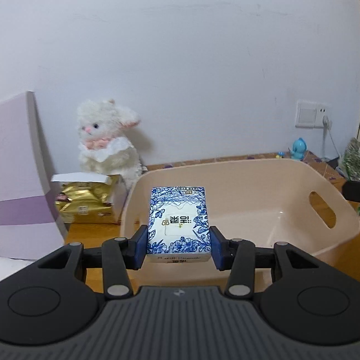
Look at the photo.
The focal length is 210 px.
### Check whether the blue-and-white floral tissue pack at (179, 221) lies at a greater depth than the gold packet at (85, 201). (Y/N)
N.

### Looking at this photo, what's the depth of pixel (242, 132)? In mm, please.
607 millimeters.

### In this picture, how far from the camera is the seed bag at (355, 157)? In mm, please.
150 millimeters.

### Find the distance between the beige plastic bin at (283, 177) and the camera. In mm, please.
359 millimeters.

